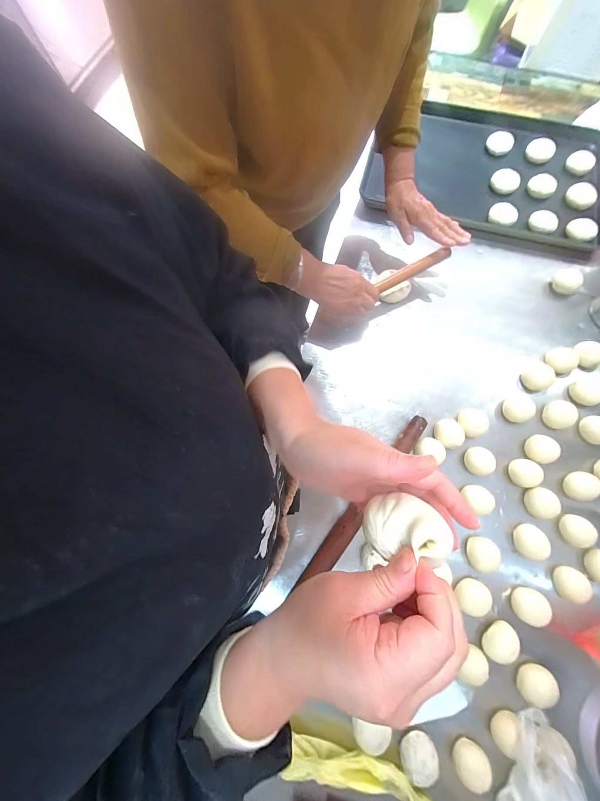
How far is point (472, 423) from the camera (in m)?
0.531
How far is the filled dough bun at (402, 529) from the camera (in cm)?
18.7
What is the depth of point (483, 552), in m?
0.474
